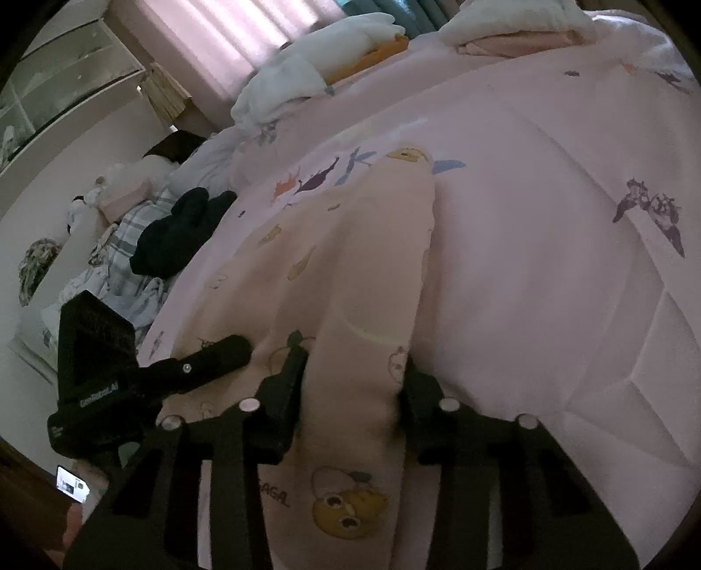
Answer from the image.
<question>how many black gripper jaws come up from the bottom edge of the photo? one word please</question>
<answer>two</answer>
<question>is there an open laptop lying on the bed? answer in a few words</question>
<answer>no, there's no laptop there</answer>
<question>Let me know the depth of the spot seen at (184, 228). Report lengths in cm.</question>
<answer>53.2 cm</answer>
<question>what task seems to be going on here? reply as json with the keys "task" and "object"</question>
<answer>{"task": "handling or folding fabric on a bed", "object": "peach cloth with cartoon prints"}</answer>
